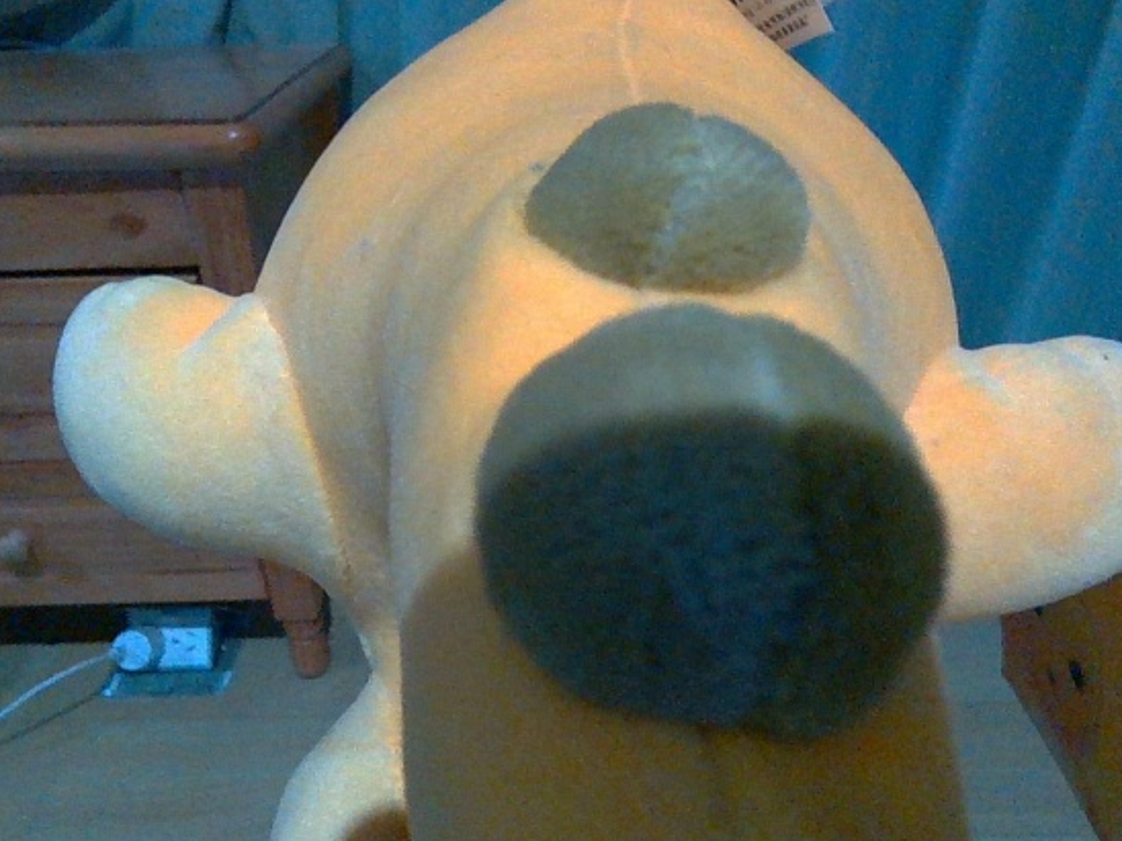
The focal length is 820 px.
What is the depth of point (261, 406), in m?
0.112
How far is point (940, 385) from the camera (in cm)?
11.6
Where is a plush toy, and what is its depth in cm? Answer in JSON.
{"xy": [592, 381], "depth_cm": 5.4}
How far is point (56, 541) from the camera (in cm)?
69.8
